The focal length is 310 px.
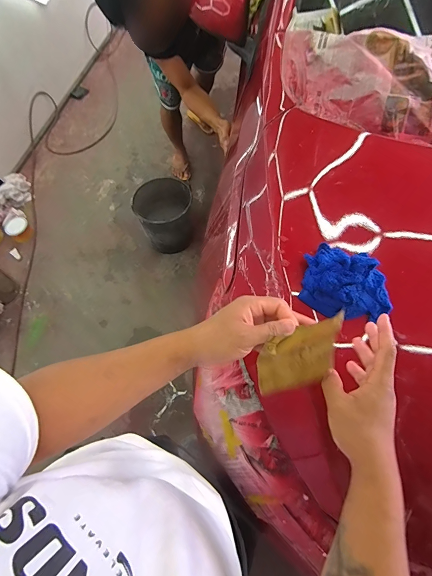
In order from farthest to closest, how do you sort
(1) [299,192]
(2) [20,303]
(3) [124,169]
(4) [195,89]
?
1. (3) [124,169]
2. (2) [20,303]
3. (4) [195,89]
4. (1) [299,192]

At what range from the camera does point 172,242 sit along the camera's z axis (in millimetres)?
1626

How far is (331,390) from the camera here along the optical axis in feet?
1.254

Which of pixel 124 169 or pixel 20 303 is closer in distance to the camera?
pixel 20 303

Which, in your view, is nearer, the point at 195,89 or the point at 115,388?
the point at 115,388

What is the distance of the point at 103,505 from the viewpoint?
0.294 meters

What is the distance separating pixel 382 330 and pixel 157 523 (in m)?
0.335

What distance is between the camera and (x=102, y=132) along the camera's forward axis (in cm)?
225.3

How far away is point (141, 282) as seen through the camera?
1.682 meters

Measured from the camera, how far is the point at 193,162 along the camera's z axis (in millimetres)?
2156

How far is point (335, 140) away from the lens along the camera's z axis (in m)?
0.626

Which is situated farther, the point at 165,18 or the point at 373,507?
the point at 165,18

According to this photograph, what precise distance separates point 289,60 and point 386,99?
23.6cm

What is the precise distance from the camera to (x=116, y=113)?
7.669 ft

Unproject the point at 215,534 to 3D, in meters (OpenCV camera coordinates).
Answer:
(0.000, 0.313, 0.398)

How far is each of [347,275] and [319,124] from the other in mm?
341

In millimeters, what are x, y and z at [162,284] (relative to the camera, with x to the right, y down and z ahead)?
(-288, -20, 1692)

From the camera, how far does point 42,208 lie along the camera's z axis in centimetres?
197.7

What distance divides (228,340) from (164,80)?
5.384ft

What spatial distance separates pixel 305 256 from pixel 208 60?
5.230 feet

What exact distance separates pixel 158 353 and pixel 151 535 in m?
0.179

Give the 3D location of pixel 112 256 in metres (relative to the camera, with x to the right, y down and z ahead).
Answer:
(-0.589, -0.181, 1.778)

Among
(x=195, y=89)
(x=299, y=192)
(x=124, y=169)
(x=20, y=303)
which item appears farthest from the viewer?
(x=124, y=169)
